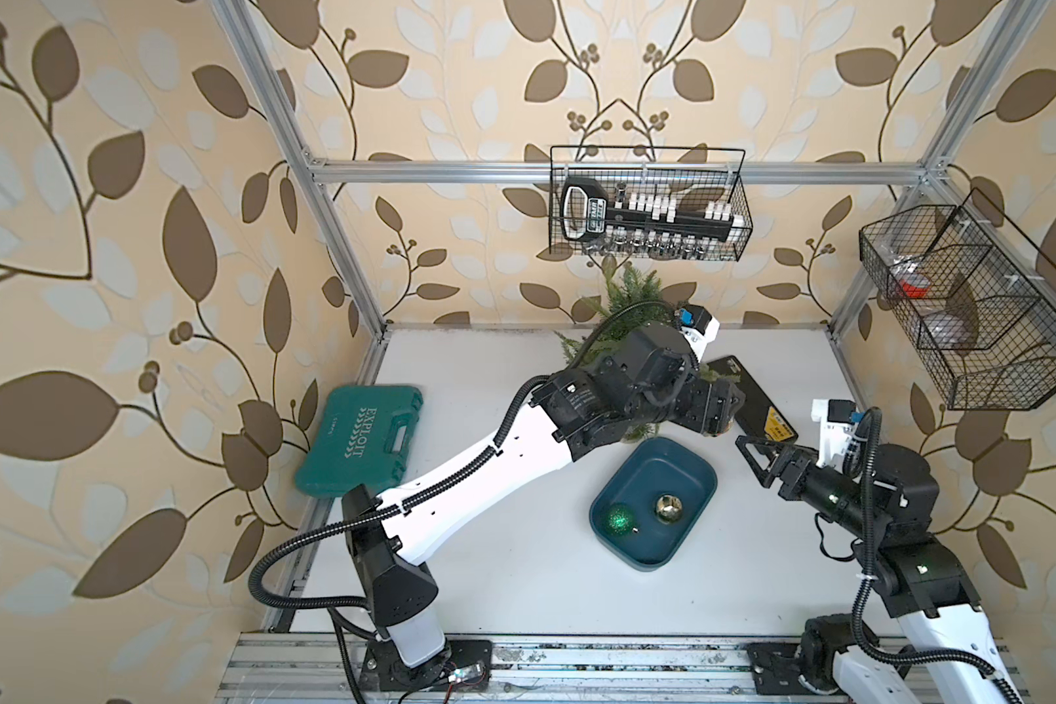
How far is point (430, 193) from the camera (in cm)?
99.3
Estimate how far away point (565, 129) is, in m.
0.893
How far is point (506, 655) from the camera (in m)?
0.771
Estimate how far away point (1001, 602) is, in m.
0.795
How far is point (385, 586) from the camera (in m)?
0.408
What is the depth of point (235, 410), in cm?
78.0
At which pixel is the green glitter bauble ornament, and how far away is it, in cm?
(619, 520), 86.1 cm
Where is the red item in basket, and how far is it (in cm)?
(908, 291), 83.4 cm
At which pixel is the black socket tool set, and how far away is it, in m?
(592, 211), 0.859 m
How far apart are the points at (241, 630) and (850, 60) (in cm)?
137.7
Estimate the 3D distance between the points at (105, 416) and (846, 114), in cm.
119.8
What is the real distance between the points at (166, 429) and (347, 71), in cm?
63.6
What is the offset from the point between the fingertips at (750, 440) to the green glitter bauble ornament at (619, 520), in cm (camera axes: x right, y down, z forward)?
-17.9, 16.3, 15.3
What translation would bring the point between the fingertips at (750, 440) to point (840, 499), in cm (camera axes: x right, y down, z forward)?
6.6, 5.7, -11.9
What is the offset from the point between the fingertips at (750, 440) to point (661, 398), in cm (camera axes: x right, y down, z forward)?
-15.9, -6.9, -16.4
